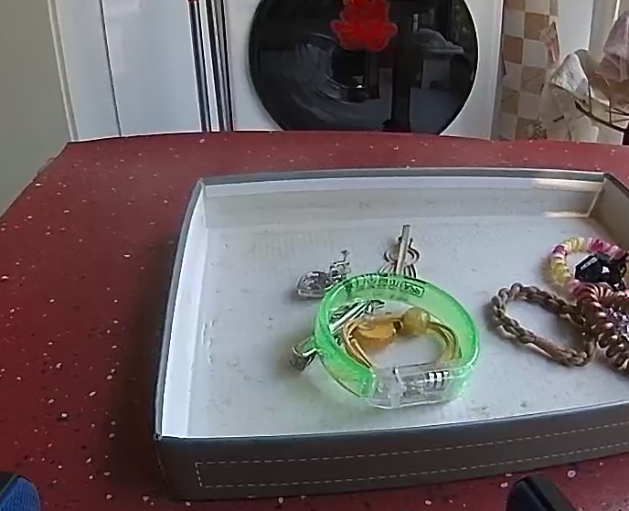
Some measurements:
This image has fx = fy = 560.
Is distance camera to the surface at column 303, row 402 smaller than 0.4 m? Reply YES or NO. YES
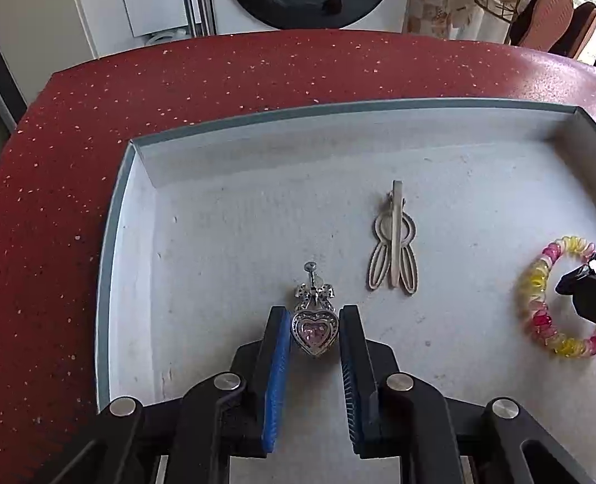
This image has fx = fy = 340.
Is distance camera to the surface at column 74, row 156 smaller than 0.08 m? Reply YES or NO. NO
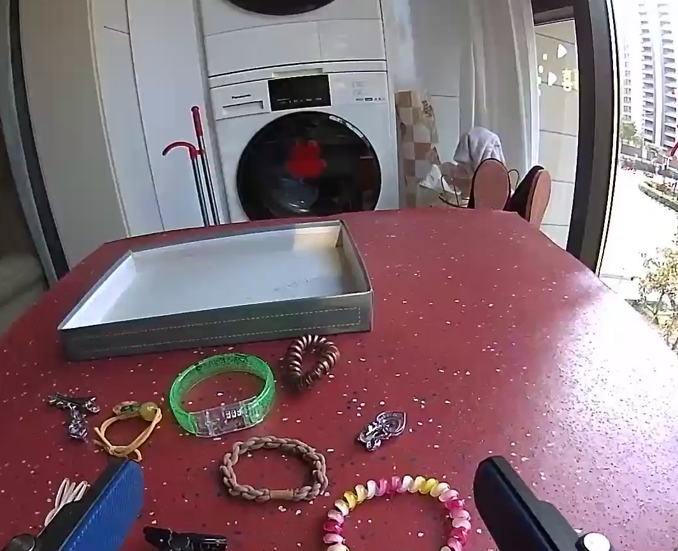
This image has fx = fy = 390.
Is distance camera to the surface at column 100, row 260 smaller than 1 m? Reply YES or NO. YES
